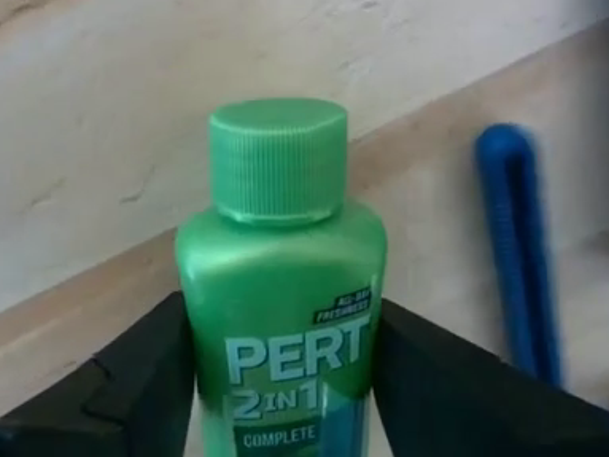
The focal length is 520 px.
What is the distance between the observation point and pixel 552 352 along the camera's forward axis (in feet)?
0.422

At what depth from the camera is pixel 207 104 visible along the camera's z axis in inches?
3.73

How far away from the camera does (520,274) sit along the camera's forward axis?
118 millimetres

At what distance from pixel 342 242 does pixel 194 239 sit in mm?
24

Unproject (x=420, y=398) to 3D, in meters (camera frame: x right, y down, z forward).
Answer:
(0.018, 0.026, 0.083)

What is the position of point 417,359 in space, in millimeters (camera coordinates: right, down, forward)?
(17, 20, 84)

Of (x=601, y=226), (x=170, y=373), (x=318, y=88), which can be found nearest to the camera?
(x=170, y=373)

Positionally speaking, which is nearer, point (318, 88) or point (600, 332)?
point (318, 88)

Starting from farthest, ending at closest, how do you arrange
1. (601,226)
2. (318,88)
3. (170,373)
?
(601,226) > (318,88) > (170,373)

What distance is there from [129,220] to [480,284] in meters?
0.083

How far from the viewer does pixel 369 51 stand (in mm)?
97

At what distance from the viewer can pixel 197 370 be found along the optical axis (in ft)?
0.304

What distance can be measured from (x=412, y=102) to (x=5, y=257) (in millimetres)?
88

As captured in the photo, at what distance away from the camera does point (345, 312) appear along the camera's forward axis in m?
0.086

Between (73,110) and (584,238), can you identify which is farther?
(584,238)

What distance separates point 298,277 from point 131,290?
0.047 meters

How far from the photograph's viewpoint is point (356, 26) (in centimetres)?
9.5

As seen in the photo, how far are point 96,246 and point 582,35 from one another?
0.341 feet

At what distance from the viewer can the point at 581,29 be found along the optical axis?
0.105 metres

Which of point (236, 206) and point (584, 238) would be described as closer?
point (236, 206)

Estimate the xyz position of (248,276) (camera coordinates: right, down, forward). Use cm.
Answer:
(-0.9, 0.7, 8.0)

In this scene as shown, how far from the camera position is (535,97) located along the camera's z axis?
0.358 feet

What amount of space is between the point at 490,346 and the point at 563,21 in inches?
3.05
